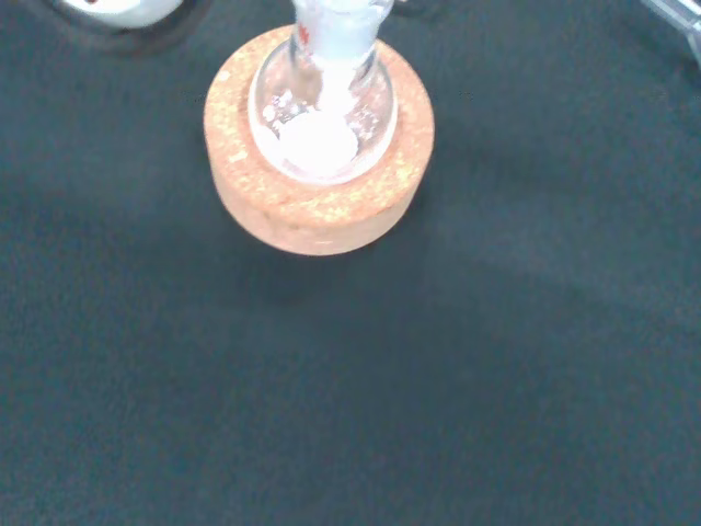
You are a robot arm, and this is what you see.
is the surface at (x=537, y=476) closer than 500 mm to the camera
yes

is the surface at (x=16, y=182) closer than 200 mm to the camera
no

is the surface at (x=75, y=128) closer than 500 mm to the camera
yes

is the flask @ (x=320, y=109) closer than 96 mm to the camera
no

is the surface at (x=357, y=310) closer than 100 mm to the camera
no

is the surface at (x=516, y=90) closer than 100 mm to the camera
no

How far does the surface at (x=267, y=138) lie from the point of view of this shot?
223 mm

Find the distance between the surface at (x=297, y=225) and the camera.
223 mm

